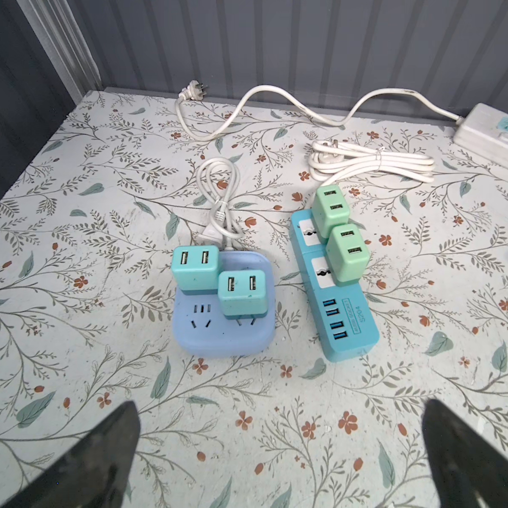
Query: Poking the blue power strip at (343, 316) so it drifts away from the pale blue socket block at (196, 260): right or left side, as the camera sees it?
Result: Left.
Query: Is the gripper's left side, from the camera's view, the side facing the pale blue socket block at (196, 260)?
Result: Yes.
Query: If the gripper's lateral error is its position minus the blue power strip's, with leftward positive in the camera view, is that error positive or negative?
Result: Positive.
